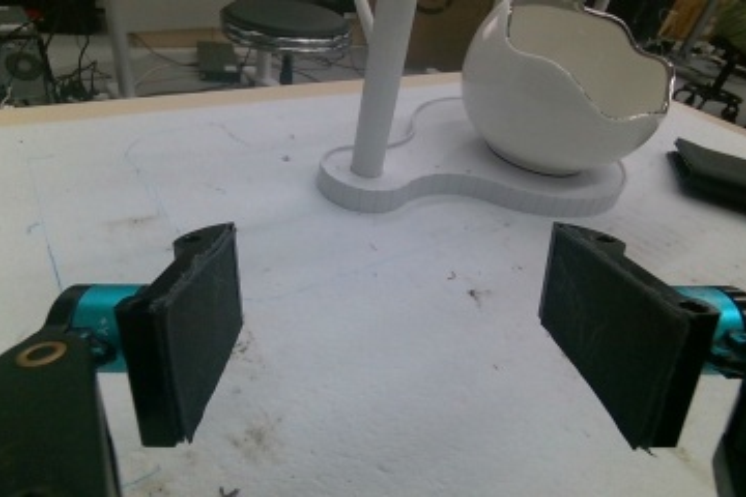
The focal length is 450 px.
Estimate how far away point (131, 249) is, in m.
0.218
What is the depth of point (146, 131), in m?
0.309
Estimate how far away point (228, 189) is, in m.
0.269
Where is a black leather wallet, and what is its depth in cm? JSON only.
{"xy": [738, 181], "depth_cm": 35.1}
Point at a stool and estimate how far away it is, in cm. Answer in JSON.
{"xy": [287, 27], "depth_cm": 99.5}
